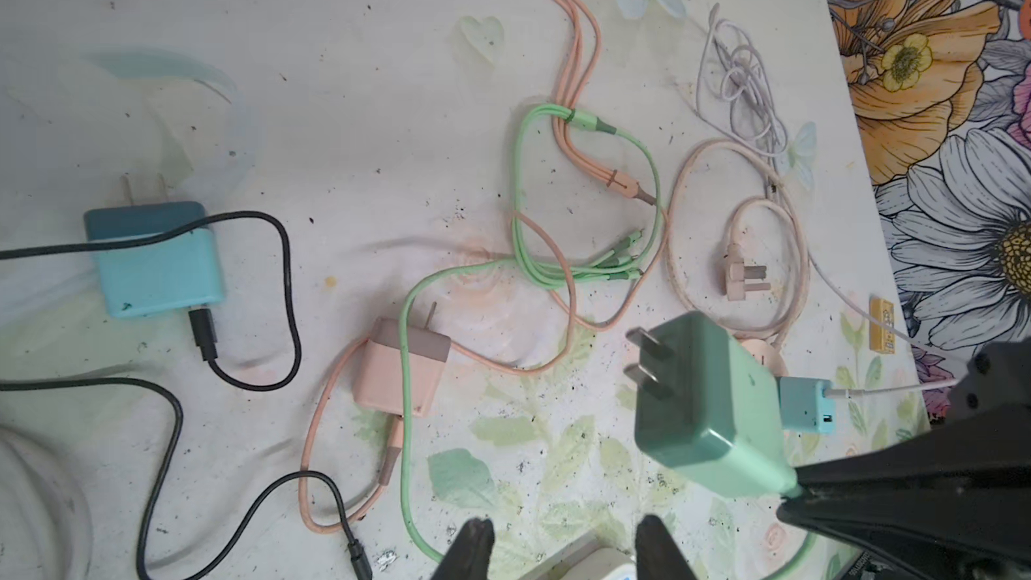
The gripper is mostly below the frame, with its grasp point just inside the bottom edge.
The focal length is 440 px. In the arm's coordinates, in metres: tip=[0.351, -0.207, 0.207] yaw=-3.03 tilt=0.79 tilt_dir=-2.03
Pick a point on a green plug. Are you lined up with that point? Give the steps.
Green plug: pixel (708, 397)
Spot straight below the gripper: (406, 442)
Error right in the picture ≈ 0.045 m
Error up in the picture ≈ 0.028 m
Picture right, in the arm's axes = (cos(yaw), sin(yaw)) = (cos(-3.03), sin(-3.03)) = (-0.994, -0.111)
Picture up, in the arm's axes = (-sin(yaw), cos(yaw)) = (0.111, -0.994)
Move = error right × picture right + error up × picture up = 0.045 × (-0.994, -0.111) + 0.028 × (0.111, -0.994) = (-0.042, -0.033) m
New position = tip + move = (0.351, -0.207) + (-0.042, -0.033) = (0.309, -0.240) m
Length of the move = √((-0.042)² + (-0.033)²) = 0.053 m
Lined up (within 0.02 m)? 0.053 ≥ 0.02, so no
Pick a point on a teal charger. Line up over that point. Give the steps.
Teal charger: pixel (160, 278)
Spot straight below the gripper: (406, 442)
Error right in the picture ≈ -0.112 m
Error up in the picture ≈ 0.076 m
Picture right, in the arm's axes = (cos(yaw), sin(yaw)) = (cos(-3.03), sin(-3.03)) = (-0.994, -0.111)
Picture up, in the arm's axes = (-sin(yaw), cos(yaw)) = (0.111, -0.994)
Move = error right × picture right + error up × picture up = -0.112 × (-0.994, -0.111) + 0.076 × (0.111, -0.994) = (0.120, -0.063) m
New position = tip + move = (0.351, -0.207) + (0.120, -0.063) = (0.471, -0.270) m
Length of the move = √(0.120² + (-0.063)²) = 0.136 m
Lined up already (within 0.02 m)? 0.136 ≥ 0.02, so no
